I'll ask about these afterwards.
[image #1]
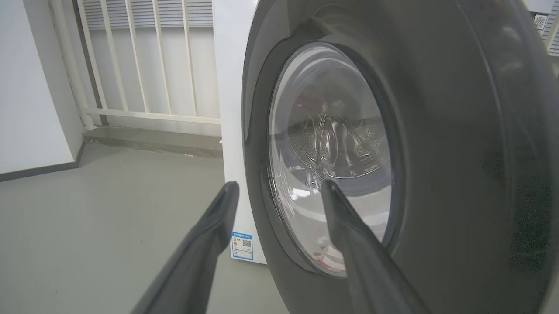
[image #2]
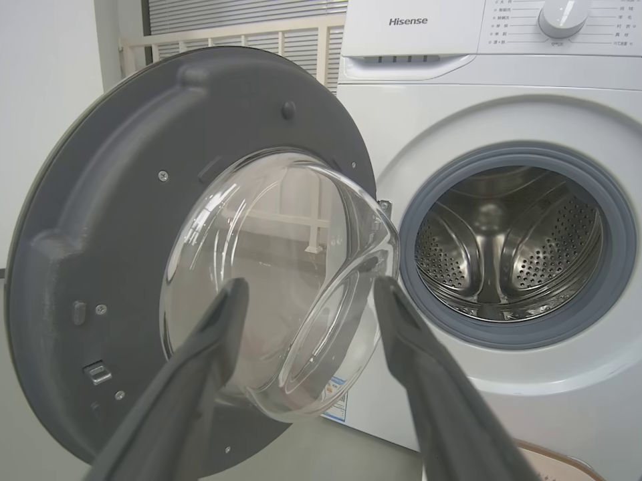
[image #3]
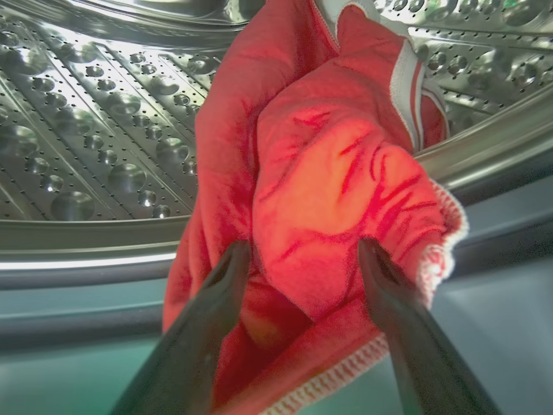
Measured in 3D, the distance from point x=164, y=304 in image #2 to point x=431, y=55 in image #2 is 48.4 centimetres.
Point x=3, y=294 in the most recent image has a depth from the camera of 13.0 centimetres.
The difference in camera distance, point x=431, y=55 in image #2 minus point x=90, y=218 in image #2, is 26.7 centimetres.
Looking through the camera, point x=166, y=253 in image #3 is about 14.8 centimetres away.
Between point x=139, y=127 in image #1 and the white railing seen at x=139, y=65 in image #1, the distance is 46.1 centimetres.
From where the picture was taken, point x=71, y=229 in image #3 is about 15.9 centimetres away.
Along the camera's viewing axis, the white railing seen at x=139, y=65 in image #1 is 122.5 centimetres out.
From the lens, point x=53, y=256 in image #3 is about 14.3 centimetres away.
